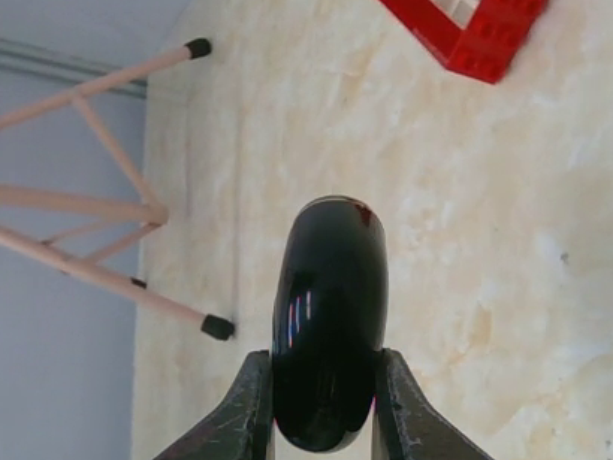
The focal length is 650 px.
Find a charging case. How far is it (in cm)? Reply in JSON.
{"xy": [329, 287], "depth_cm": 12.8}
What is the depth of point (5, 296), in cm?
85.2
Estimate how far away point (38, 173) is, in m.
0.898
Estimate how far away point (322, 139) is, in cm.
46.5
